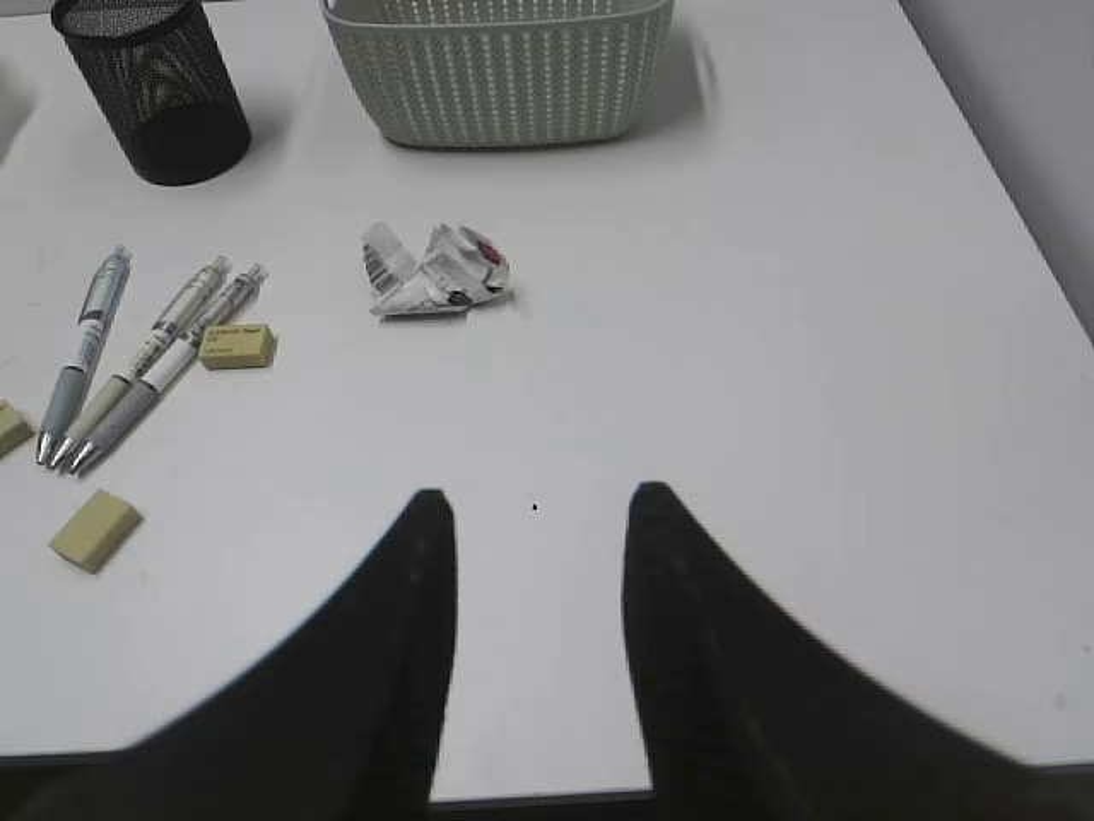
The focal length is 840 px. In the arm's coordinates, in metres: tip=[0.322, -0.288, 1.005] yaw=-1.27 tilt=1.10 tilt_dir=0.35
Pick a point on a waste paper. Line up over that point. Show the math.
Waste paper: at (436, 274)
Going straight down, the gripper lands: below the picture
Gap right in the picture ≈ -0.069 m
Gap up in the picture ≈ 0.259 m
Picture right, in the arm's axes = (cos(yaw), sin(yaw)) = (cos(-1.27), sin(-1.27)) = (0.296, -0.955)
Picture up, in the arm's axes = (-sin(yaw), cos(yaw)) = (0.955, 0.296)
Move = gap right × picture right + gap up × picture up = -0.069 × (0.296, -0.955) + 0.259 × (0.955, 0.296) = (0.227, 0.143) m
New position = tip + move = (0.322, -0.288) + (0.227, 0.143) = (0.549, -0.145) m
Length of the move = √(0.227² + 0.143²) = 0.268 m
Already lined up (within 0.02 m)? 0.268 ≥ 0.02, so no
